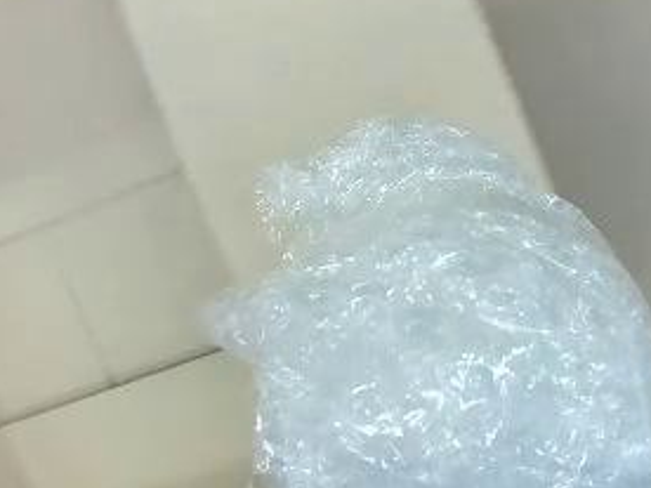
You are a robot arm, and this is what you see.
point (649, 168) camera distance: 388 millimeters
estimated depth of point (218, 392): 438 millimeters
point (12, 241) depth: 445 millimeters
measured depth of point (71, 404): 455 millimeters
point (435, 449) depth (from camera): 103 millimeters
